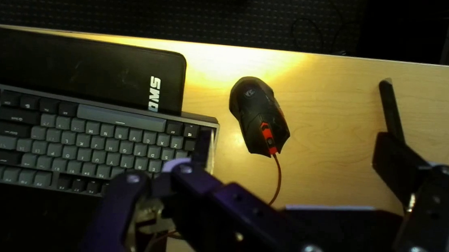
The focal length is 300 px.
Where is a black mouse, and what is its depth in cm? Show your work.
Position in the image: (255, 109)
Endpoints: (241, 78), (275, 153)
Span in pixels = sqrt((275 - 241)^2 + (153 - 78)^2) = 82 px
True span: about 12.2 cm
Distance = focal length * true span / span in pixels = 300 * 12.2 / 82 = 44.6 cm
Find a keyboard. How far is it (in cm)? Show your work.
Position in the image: (62, 141)
Endpoints: (85, 194), (99, 102)
Span in pixels = sqrt((99 - 85)^2 + (194 - 102)^2) = 93 px
True span: about 12.4 cm
Distance = focal length * true span / span in pixels = 300 * 12.4 / 93 = 40.0 cm
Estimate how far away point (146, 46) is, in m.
0.42
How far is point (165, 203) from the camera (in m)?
0.11
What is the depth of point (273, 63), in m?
0.45
